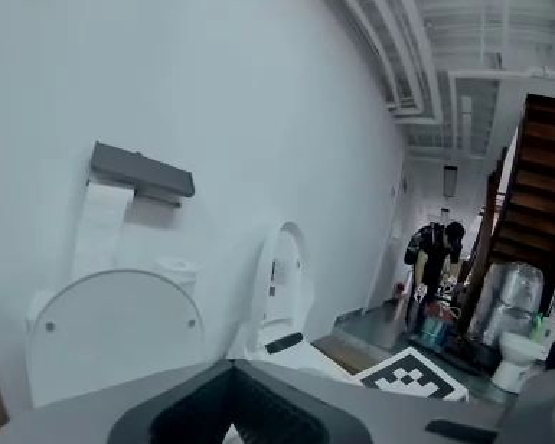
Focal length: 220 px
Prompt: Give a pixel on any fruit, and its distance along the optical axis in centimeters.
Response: I don't see the fruit anywhere in the frame.

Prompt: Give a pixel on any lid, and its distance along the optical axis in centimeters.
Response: column 116, row 338, 27.9 centimetres

